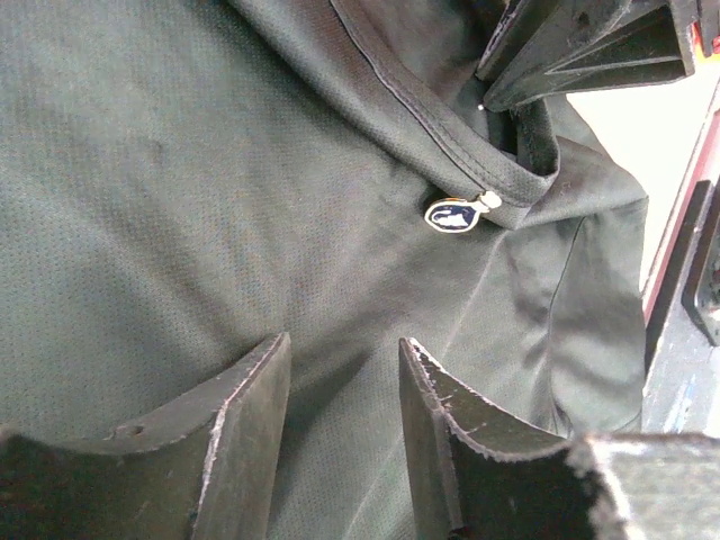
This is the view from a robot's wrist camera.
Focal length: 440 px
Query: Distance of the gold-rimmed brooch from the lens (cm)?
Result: 18.3 cm
